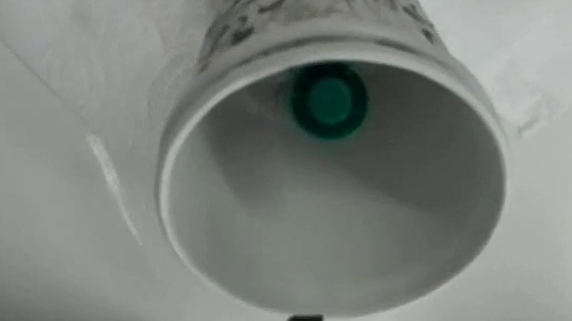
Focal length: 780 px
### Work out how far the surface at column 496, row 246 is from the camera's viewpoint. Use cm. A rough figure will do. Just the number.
38

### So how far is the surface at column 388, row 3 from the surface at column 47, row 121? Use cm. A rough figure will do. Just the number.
17

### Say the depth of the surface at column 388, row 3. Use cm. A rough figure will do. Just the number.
20

